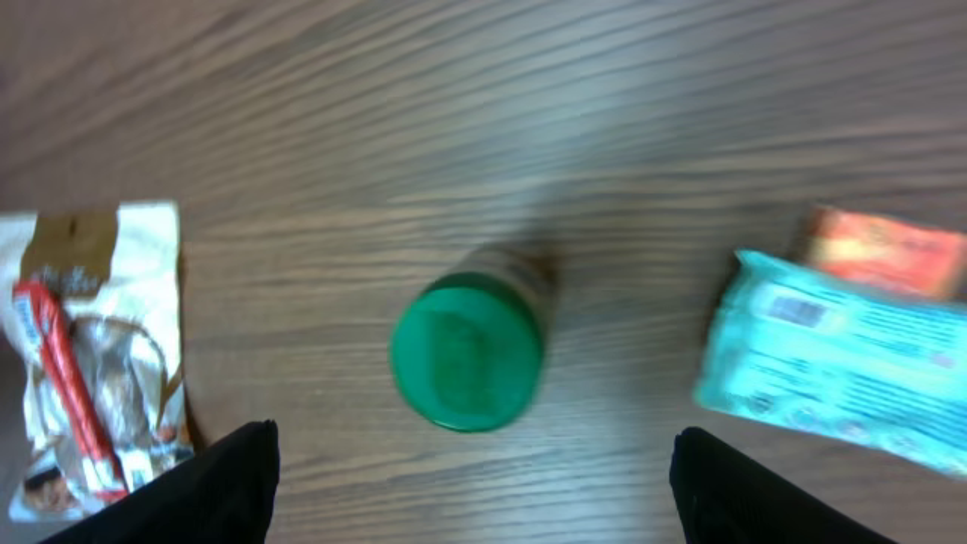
Query: Which sits closer to the frame's left border: the green lid or the orange packet at 887,254?
Result: The green lid
Query: Passing an item from the spot of the teal packet at 837,361 to the spot of the green lid, which image direction does it move: right or left?
Result: Left
